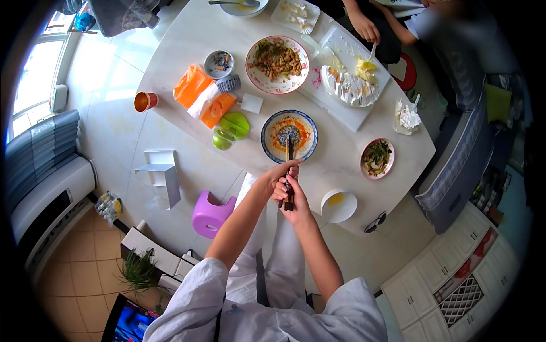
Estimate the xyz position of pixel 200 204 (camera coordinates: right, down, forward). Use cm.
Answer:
(-46.4, 24.2, 105.8)

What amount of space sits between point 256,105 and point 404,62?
0.909 m

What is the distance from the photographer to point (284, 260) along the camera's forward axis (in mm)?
545

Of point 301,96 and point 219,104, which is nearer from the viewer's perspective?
point 219,104

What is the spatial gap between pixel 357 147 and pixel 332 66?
0.310 m

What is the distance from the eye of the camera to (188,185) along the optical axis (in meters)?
1.177

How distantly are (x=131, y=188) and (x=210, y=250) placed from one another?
4.486 feet

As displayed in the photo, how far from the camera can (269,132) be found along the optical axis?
22.17 inches

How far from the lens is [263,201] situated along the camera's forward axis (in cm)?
39.9

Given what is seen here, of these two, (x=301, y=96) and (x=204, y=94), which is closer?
(x=204, y=94)

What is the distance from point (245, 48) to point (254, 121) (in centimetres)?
24.6

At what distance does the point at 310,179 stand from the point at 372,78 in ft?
1.438

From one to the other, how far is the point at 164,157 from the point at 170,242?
818 millimetres

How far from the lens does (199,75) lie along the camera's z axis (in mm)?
447

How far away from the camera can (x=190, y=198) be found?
1.192m

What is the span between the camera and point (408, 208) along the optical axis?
121.7 centimetres

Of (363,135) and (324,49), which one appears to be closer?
(324,49)

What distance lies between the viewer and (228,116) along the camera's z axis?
54.5 cm

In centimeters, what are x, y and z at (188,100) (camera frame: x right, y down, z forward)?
(-26.1, -20.8, 47.5)

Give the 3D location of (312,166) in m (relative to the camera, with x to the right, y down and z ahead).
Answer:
(0.149, -0.002, 0.629)

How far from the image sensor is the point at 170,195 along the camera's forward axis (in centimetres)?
97.2
